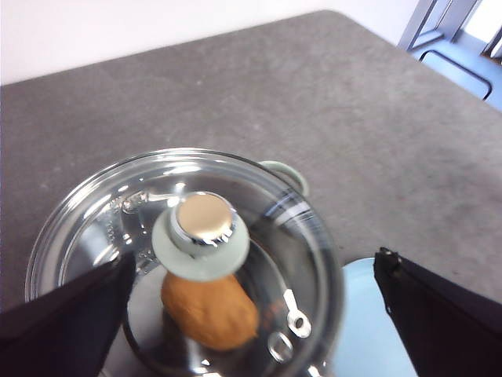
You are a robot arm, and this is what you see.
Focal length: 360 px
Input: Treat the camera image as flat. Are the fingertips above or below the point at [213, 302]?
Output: Above.
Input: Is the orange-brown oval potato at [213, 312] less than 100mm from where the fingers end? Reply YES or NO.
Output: NO.
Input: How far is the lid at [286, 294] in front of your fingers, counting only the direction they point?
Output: 6.6in.
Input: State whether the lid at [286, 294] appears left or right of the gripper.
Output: Right.
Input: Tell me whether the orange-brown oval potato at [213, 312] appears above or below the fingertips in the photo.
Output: Below.
